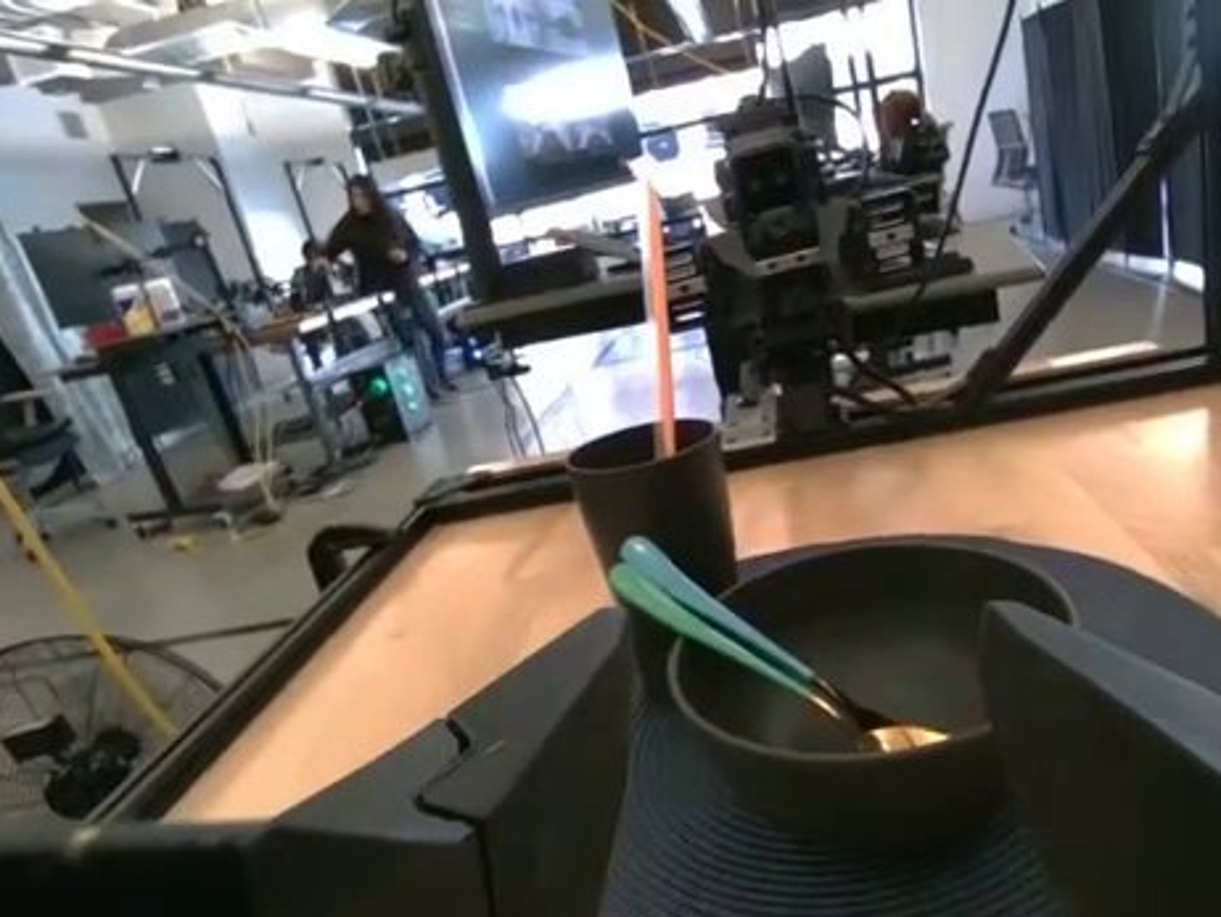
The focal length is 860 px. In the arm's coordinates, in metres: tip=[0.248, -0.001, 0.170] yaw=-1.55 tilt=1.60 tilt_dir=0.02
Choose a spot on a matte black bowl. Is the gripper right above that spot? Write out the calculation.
Matte black bowl: pixel (876, 606)
Going straight down, the gripper lands: below the picture
Offset right in the picture ≈ 0.033 m
Offset up in the picture ≈ 0.249 m
Picture right, in the arm's axes = (cos(yaw), sin(yaw)) = (cos(-1.55), sin(-1.55)) = (0.021, -1.000)
Picture up, in the arm's axes = (-sin(yaw), cos(yaw)) = (1.000, 0.021)
Move = offset right × picture right + offset up × picture up = 0.033 × (0.021, -1.000) + 0.249 × (1.000, 0.021) = (0.250, -0.028) m
Target = tip + move = (0.248, -0.001) + (0.250, -0.028) = (0.498, -0.029) m
Distance to move = √(0.250² + (-0.028)²) = 0.252 m
Lined up (within 0.02 m)? 0.252 ≥ 0.02, so no
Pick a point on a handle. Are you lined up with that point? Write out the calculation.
Handle: pixel (640, 553)
Going straight down, the gripper lands: below the picture
Offset right in the picture ≈ -0.062 m
Offset up in the picture ≈ 0.237 m
Picture right, in the arm's axes = (cos(yaw), sin(yaw)) = (cos(-1.55), sin(-1.55)) = (0.021, -1.000)
Picture up, in the arm's axes = (-sin(yaw), cos(yaw)) = (1.000, 0.021)
Move = offset right × picture right + offset up × picture up = -0.062 × (0.021, -1.000) + 0.237 × (1.000, 0.021) = (0.236, 0.067) m
Target = tip + move = (0.248, -0.001) + (0.236, 0.067) = (0.484, 0.066) m
Distance to move = √(0.236² + 0.067²) = 0.245 m
Lined up (within 0.02 m)? 0.245 ≥ 0.02, so no
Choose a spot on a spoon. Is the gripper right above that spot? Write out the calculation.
Spoon: pixel (688, 593)
Going straight down, the gripper lands: below the picture
Offset right in the picture ≈ -0.045 m
Offset up in the picture ≈ 0.230 m
Picture right, in the arm's axes = (cos(yaw), sin(yaw)) = (cos(-1.55), sin(-1.55)) = (0.021, -1.000)
Picture up, in the arm's axes = (-sin(yaw), cos(yaw)) = (1.000, 0.021)
Move = offset right × picture right + offset up × picture up = -0.045 × (0.021, -1.000) + 0.230 × (1.000, 0.021) = (0.229, 0.050) m
Target = tip + move = (0.248, -0.001) + (0.229, 0.050) = (0.477, 0.049) m
Distance to move = √(0.229² + 0.050²) = 0.234 m
Lined up (within 0.02 m)? 0.234 ≥ 0.02, so no
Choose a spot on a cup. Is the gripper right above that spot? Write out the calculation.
Cup: pixel (646, 498)
Going straight down, the gripper lands: below the picture
Offset right in the picture ≈ -0.067 m
Offset up in the picture ≈ 0.309 m
Picture right, in the arm's axes = (cos(yaw), sin(yaw)) = (cos(-1.55), sin(-1.55)) = (0.021, -1.000)
Picture up, in the arm's axes = (-sin(yaw), cos(yaw)) = (1.000, 0.021)
Move = offset right × picture right + offset up × picture up = -0.067 × (0.021, -1.000) + 0.309 × (1.000, 0.021) = (0.308, 0.073) m
Target = tip + move = (0.248, -0.001) + (0.308, 0.073) = (0.556, 0.072) m
Distance to move = √(0.308² + 0.073²) = 0.317 m
Lined up (within 0.02 m)? 0.317 ≥ 0.02, so no
